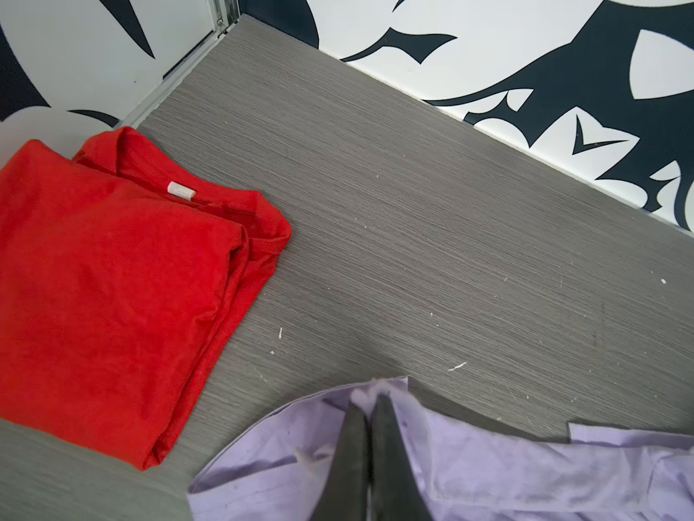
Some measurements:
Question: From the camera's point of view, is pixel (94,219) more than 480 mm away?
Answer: No

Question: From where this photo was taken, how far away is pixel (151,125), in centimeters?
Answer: That's 34.7 cm.

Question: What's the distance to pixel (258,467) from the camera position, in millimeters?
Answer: Depth: 244 mm.

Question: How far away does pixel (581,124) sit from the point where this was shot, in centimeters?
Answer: It's about 40.6 cm away.

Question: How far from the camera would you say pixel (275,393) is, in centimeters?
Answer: About 27.4 cm.

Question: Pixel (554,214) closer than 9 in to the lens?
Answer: No

